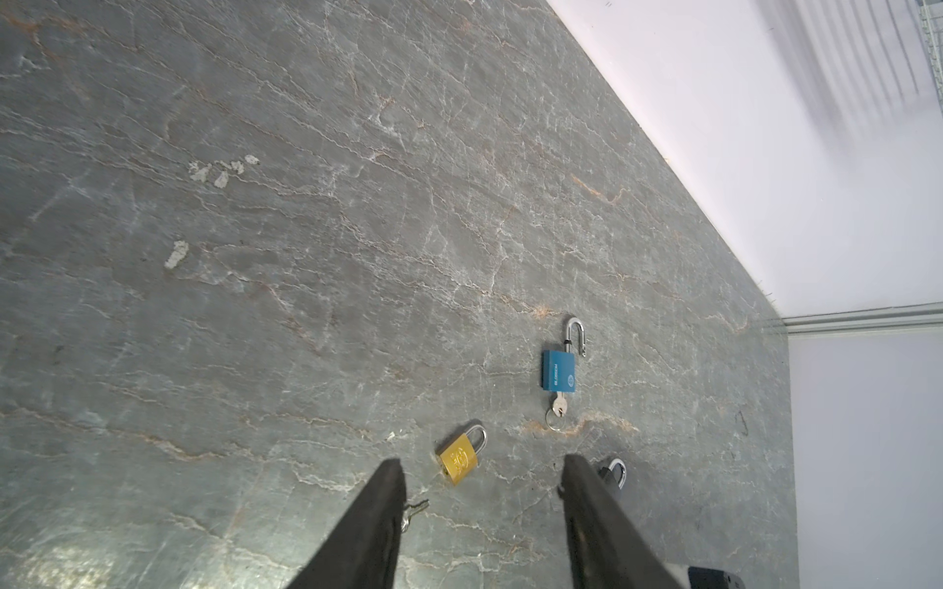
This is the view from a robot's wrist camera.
Toward the blue padlock located at (558, 361), does the gold padlock located at (459, 457) need to move up or down in the image?
=> up
Along the gripper's pointing axis, does a displacement of 5cm leave the fingertips short of the plane level with the gold padlock located at (459, 457)? Write 1 for yes and 0 for no.
=> 1
Gripper needs to line up with the blue padlock located at (558, 361). Right or left?
=> right
State whether the fingertips appear to the right or left of the gold padlock located at (459, 457) in the image.
=> right
